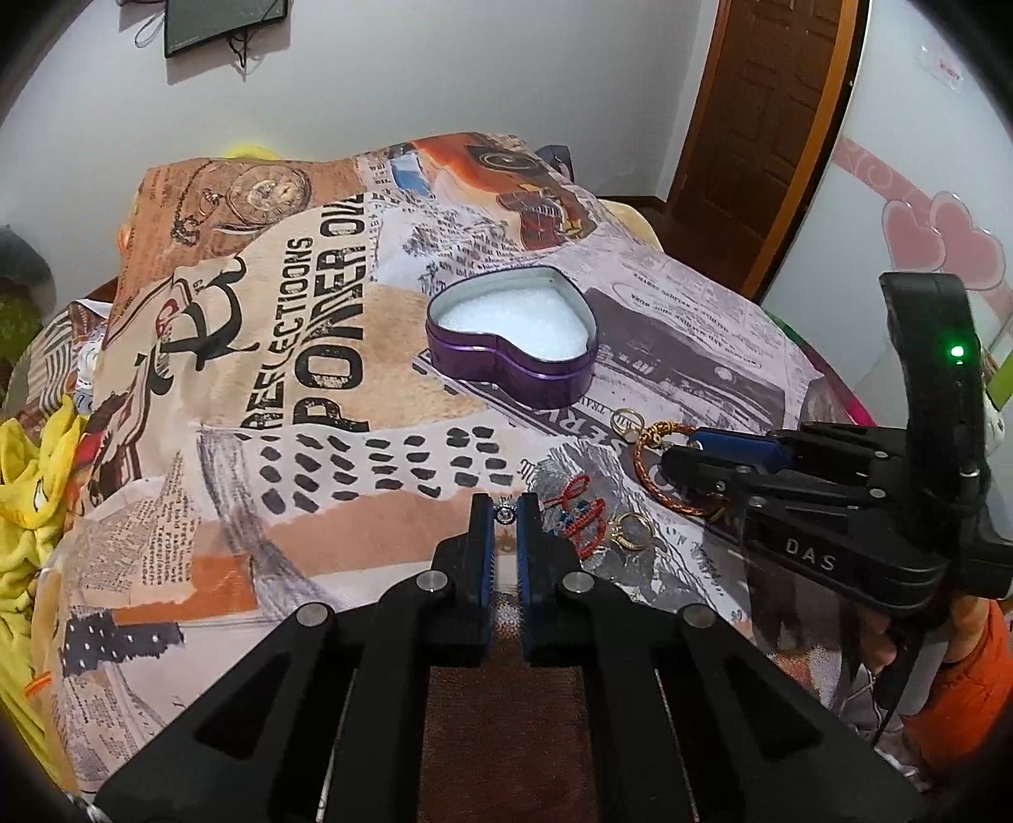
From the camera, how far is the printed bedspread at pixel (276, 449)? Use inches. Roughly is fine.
It's 6 in away.

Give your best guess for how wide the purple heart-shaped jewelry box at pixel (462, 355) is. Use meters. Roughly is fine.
About 0.09 m across.

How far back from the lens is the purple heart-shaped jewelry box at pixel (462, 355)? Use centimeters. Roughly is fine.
Somewhere near 21 cm.

